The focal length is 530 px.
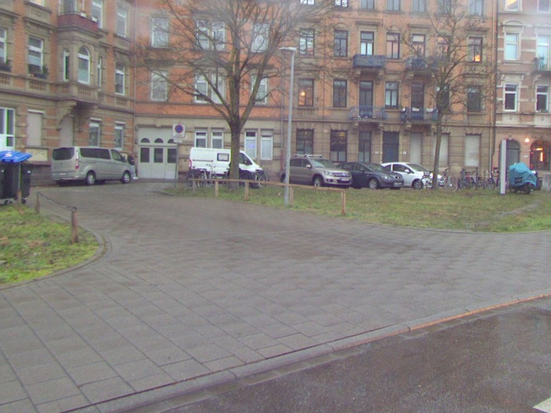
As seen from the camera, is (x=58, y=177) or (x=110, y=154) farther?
(x=110, y=154)

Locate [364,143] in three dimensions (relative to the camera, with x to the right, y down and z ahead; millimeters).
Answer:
(6595, -4488, 38692)

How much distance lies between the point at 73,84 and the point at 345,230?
2375 cm

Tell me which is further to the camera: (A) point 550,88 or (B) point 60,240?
(A) point 550,88

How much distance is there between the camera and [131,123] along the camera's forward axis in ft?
120

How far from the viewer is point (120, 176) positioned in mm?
29484

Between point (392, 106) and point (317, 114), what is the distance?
18.5 feet

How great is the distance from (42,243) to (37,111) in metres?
22.9

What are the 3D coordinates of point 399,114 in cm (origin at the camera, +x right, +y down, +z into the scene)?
(908, -650, 3848)

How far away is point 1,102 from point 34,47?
12.6 ft

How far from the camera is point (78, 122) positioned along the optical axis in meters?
31.7

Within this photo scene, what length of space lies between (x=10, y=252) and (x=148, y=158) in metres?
30.2

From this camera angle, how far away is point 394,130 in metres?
38.8

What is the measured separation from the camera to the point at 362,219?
12.4 meters

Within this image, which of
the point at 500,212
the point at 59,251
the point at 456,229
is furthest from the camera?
the point at 500,212

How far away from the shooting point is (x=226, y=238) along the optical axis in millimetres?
9626

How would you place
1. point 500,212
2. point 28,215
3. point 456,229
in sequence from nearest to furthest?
point 456,229 → point 28,215 → point 500,212

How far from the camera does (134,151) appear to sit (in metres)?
36.9

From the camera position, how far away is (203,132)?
124 ft

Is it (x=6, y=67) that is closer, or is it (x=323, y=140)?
(x=6, y=67)

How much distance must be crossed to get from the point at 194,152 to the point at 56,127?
805 centimetres

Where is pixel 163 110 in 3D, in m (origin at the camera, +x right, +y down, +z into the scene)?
(-7.81, -6.46, 36.88)

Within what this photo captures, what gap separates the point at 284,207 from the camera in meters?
15.2
